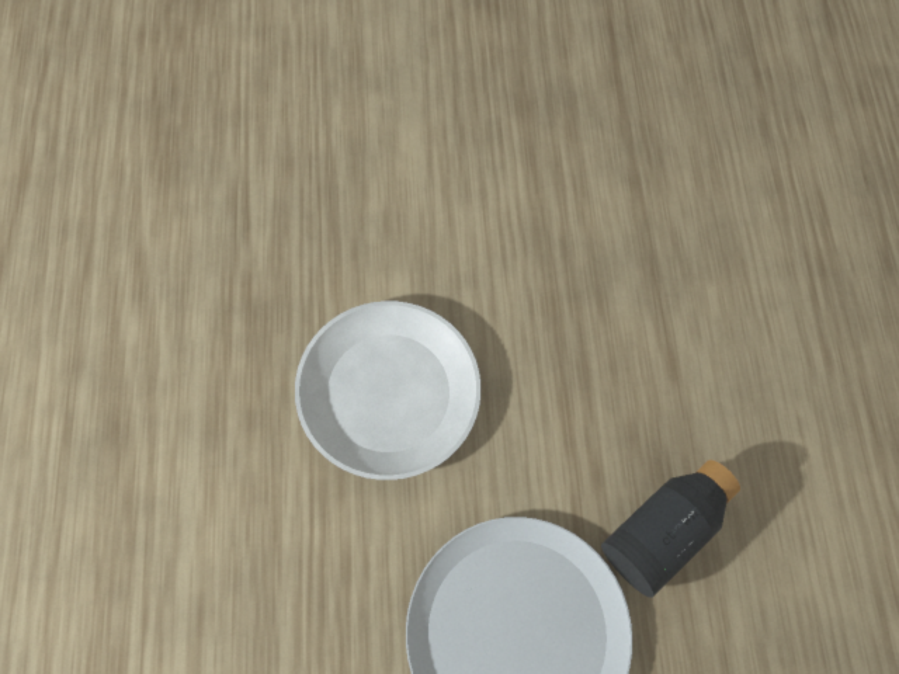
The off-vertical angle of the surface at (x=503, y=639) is 90 deg.
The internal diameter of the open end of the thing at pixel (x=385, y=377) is 13.2 cm.
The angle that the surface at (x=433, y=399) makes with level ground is 0 deg.
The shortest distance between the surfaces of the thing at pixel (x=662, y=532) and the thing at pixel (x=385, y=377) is 12.1 cm.
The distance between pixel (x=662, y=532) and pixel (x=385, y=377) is 23.0 cm.
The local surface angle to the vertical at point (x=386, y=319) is 57 deg.
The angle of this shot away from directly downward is 20 deg.
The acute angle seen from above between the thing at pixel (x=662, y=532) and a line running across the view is 41 deg.
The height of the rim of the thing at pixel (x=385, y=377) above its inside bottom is 1.4 cm.
